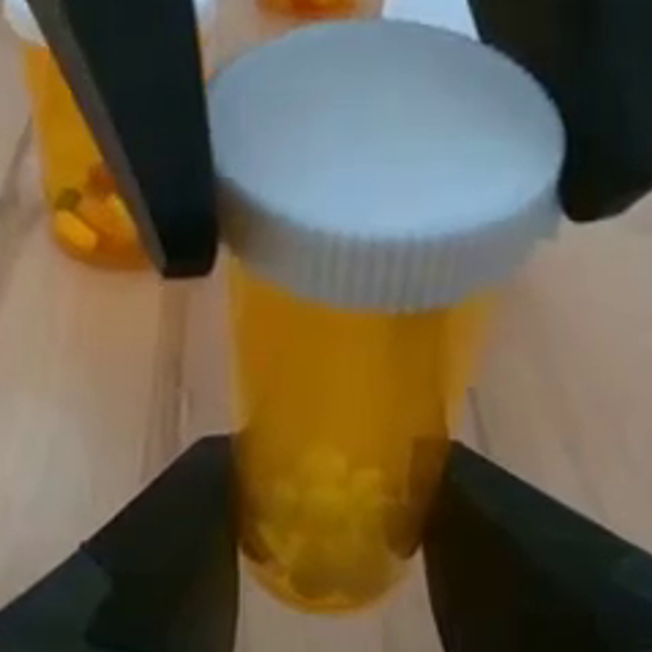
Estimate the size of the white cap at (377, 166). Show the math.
True size ≈ 2.2 cm
Endpoints: (216, 166), (557, 166)
Apparent size = 557 − 216 = 341 px
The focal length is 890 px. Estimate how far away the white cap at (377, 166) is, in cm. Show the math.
Distance = focal length × true size ÷ apparent size = 890 × 2.2 ÷ 341 = 5.7 cm
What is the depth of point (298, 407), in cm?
7.1
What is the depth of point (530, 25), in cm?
6.5
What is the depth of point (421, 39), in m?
0.065
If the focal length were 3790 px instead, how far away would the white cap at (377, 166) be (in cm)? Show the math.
Distance = focal length × true size ÷ apparent size = 3790 × 2.2 ÷ 341 = 24.5 cm
